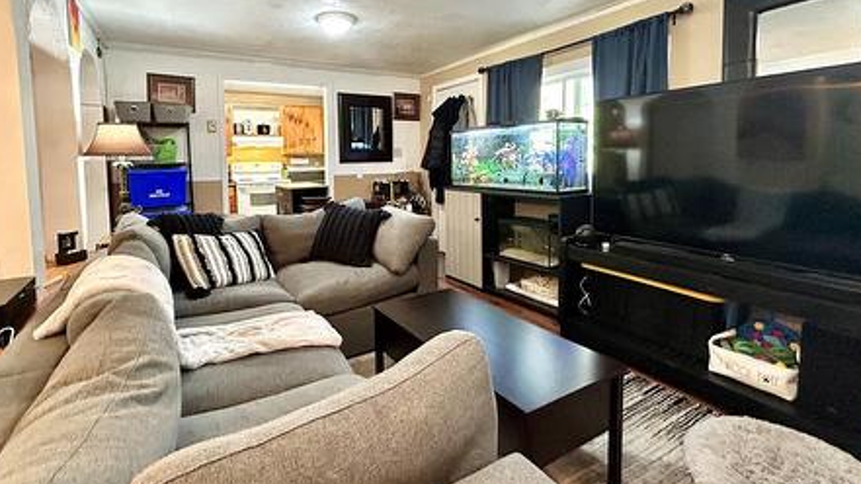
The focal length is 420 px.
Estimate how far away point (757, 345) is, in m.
1.951
